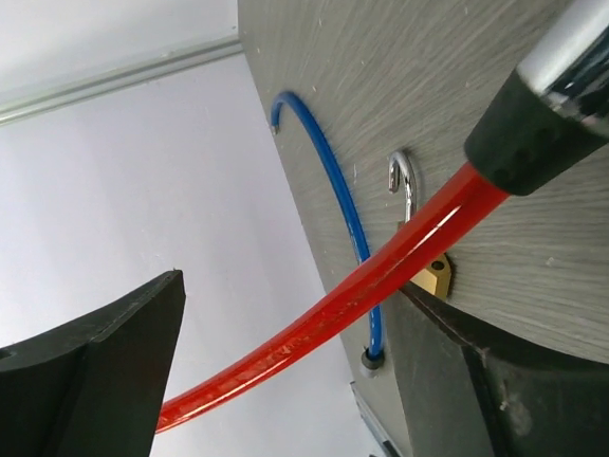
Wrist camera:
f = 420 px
Between the spot at 185,384 and the spot at 18,78, the lens is nearest to the spot at 18,78.
From the lens, the spot at 256,430 is about 841 mm away.
Looking through the camera, the spot at 8,55 is about 617 mm away.
In camera coordinates, the spot at 219,294 has a depth of 827 mm.
Along the camera's viewing axis, the spot at 245,43 is 714 mm out.
